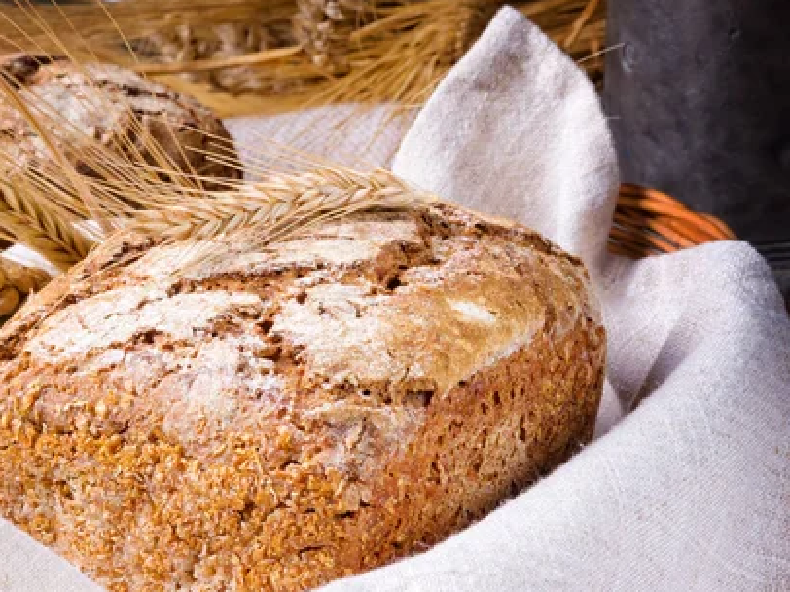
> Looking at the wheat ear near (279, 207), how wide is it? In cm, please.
1.7 centimeters
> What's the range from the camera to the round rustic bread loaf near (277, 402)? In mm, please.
630 millimeters
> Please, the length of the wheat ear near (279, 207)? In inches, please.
3.4 inches
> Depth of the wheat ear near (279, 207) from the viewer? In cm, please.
68.4 centimeters
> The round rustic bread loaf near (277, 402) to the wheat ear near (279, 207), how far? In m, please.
0.075 meters
